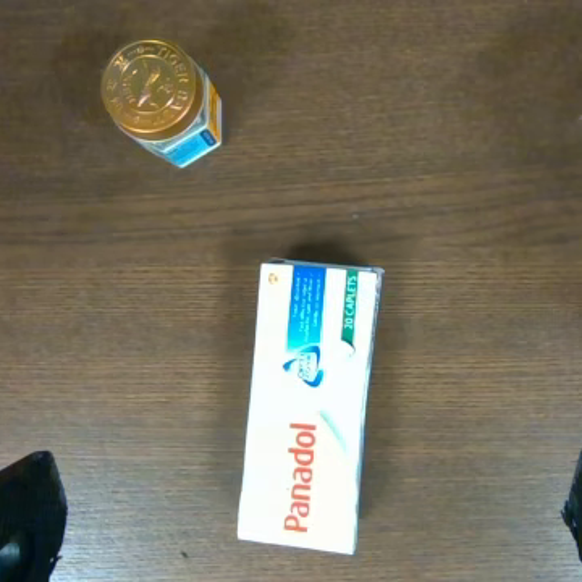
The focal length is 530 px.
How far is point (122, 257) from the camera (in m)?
0.258
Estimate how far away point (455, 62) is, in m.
0.254
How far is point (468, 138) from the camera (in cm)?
25.2
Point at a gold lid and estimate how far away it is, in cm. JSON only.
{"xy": [152, 89], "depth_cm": 20.7}
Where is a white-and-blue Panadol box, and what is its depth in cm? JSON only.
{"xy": [317, 298], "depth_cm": 22.3}
